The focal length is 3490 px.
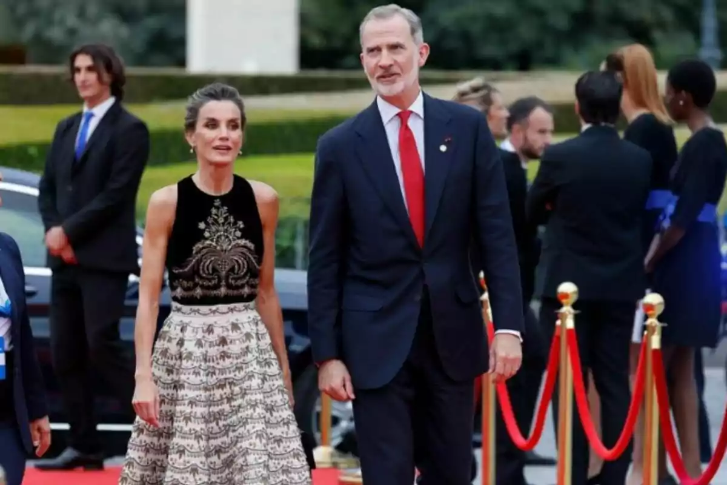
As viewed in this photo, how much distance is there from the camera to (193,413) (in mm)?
11594

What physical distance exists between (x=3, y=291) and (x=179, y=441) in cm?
94

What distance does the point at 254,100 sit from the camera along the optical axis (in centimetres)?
5262

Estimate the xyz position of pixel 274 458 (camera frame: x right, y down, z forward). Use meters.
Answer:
(-0.29, 0.71, 11.53)

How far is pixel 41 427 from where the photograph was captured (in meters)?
11.2

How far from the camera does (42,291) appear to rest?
55.5ft

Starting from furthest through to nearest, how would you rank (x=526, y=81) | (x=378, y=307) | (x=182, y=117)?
(x=526, y=81) → (x=182, y=117) → (x=378, y=307)

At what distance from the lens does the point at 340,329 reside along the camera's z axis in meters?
10.9

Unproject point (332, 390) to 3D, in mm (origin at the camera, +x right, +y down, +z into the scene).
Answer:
(-96, 457, 10750)

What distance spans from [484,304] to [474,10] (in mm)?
61301

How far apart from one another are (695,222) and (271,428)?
443 centimetres

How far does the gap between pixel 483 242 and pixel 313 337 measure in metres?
0.61

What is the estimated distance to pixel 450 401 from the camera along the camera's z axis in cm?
1084

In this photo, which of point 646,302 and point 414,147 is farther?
point 646,302

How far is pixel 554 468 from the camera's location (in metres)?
17.9

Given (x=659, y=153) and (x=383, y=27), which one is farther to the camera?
(x=659, y=153)

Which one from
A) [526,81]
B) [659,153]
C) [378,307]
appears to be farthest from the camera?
[526,81]

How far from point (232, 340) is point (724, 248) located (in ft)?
54.4

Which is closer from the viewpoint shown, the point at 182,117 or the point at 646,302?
the point at 646,302

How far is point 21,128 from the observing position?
132 ft

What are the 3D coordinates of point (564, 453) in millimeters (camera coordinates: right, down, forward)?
(831, 871, 14422)

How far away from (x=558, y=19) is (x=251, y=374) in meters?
65.0

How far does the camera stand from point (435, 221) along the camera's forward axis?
10750 millimetres
